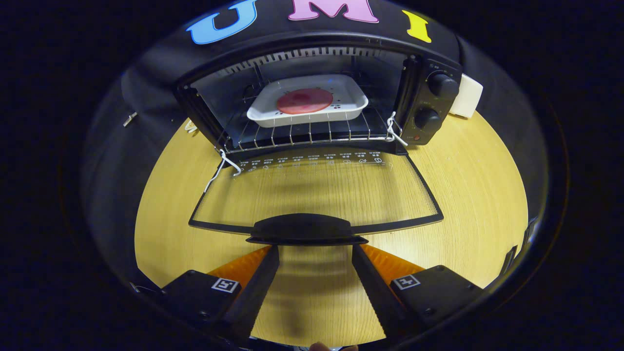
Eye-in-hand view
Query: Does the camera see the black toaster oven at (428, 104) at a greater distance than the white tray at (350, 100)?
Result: no
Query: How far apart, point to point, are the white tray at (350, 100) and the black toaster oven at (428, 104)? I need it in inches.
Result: My estimate is 4.2 inches.
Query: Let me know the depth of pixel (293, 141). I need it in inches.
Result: 7.6 inches or so.
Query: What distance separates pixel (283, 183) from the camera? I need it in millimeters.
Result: I'd estimate 222 millimeters.
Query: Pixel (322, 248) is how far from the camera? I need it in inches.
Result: 6.7 inches or so.
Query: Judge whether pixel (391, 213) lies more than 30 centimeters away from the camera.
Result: no
